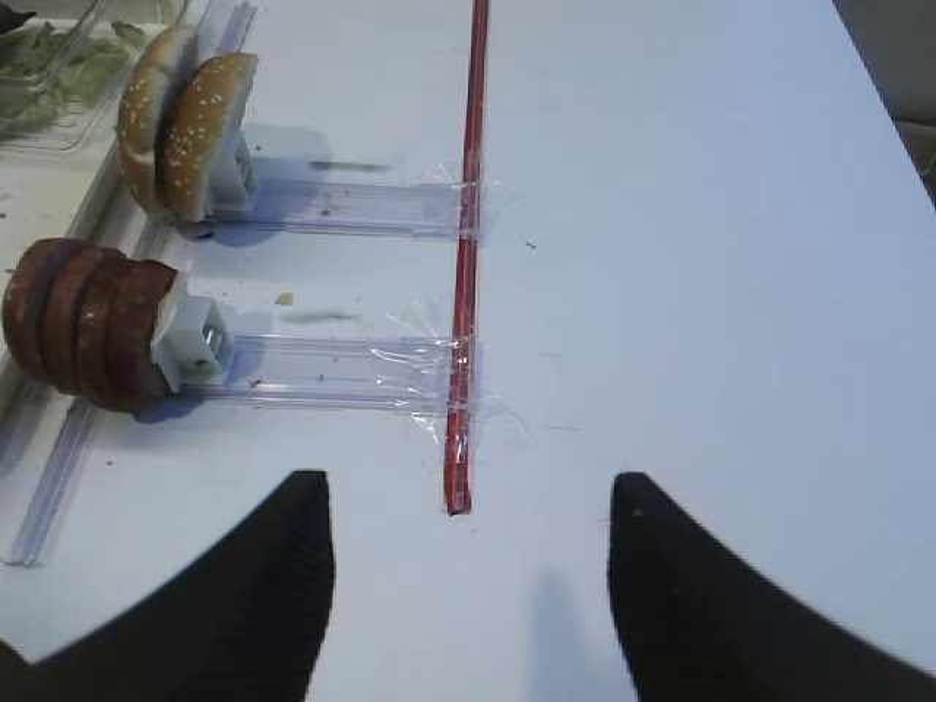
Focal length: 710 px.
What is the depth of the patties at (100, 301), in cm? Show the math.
Physical span: about 6.3 cm
Edge pixels: (74, 396), (115, 249)
Span in the image = sqrt((115 - 74)^2 + (396 - 249)^2) = 153 px
Distance from the camera = focal length * physical span / span in the image = 710 * 6.3 / 153 = 29.2 cm
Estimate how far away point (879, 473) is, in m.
0.316
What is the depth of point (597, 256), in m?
0.384
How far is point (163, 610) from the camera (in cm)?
7.7
